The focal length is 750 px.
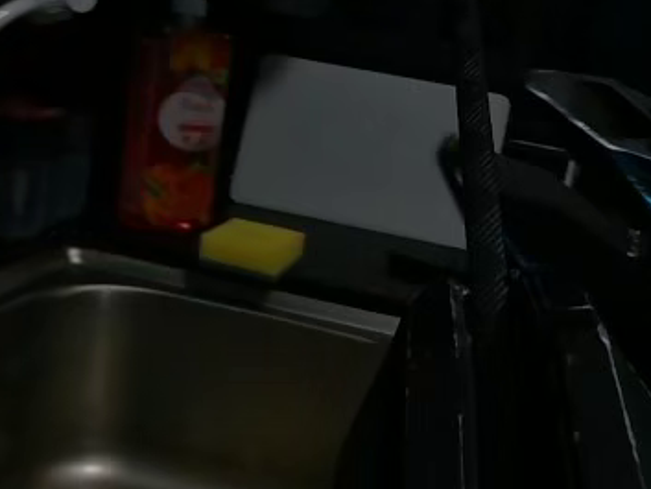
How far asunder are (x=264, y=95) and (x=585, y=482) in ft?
2.929

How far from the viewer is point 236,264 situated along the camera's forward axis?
0.686 m

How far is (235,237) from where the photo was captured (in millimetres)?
710

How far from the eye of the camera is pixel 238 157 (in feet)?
3.061

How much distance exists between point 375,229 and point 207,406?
30.1cm

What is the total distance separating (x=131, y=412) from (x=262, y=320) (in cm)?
15.2

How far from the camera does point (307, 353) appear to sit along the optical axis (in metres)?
0.686

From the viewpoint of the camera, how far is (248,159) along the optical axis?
3.056 ft

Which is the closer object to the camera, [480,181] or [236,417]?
[480,181]

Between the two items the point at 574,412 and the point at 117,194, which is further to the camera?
the point at 117,194

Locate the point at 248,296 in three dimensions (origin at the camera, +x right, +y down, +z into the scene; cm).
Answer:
(-7.0, 4.6, 70.9)

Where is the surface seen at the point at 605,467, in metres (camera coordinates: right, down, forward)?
(0.025, 0.020, 0.066)

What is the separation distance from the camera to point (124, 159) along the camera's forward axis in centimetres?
76.4

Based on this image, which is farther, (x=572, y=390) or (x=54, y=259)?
(x=54, y=259)

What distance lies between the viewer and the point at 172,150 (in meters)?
0.756

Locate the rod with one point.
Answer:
(471, 178)

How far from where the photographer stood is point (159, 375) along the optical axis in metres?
0.715

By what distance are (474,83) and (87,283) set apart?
0.634 metres
